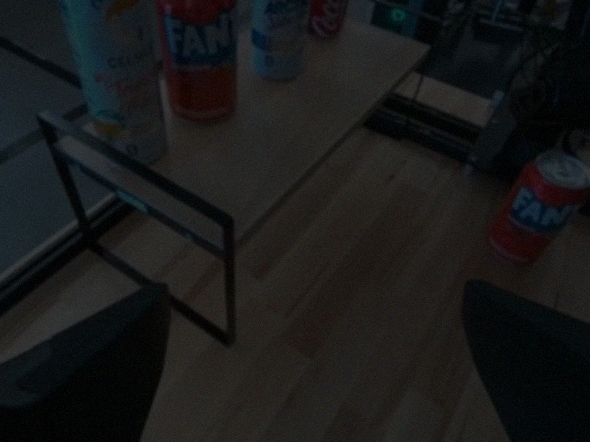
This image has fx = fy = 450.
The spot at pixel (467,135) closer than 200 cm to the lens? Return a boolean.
True
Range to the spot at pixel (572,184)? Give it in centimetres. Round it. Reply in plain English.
The camera is 45 cm from the spot at pixel (572,184).
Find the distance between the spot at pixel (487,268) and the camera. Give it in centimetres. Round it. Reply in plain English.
The camera is 53 cm from the spot at pixel (487,268).
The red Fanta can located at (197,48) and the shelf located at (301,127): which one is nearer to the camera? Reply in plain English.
The closer one is the red Fanta can.
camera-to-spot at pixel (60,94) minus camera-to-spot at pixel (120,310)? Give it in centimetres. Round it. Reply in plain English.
It's 210 cm farther away.
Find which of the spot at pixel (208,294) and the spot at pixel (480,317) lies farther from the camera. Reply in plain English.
The farther one is the spot at pixel (208,294).
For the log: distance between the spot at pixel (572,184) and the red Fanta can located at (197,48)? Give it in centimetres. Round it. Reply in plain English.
Roughly 38 cm in a straight line.
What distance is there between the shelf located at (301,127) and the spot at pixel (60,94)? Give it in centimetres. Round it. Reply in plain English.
Straight line: 217 cm.
